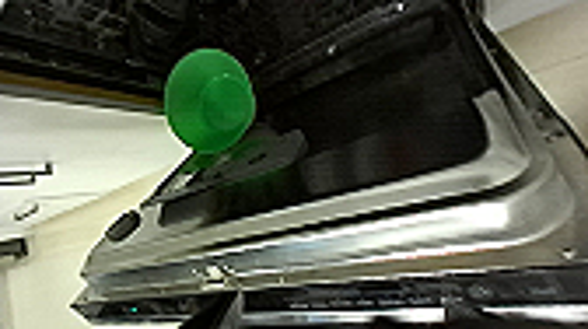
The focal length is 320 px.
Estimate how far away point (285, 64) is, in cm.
63.9
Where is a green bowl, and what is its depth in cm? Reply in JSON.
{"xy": [211, 99], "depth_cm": 46.8}
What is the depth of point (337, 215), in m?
0.229
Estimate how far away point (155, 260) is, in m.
0.346
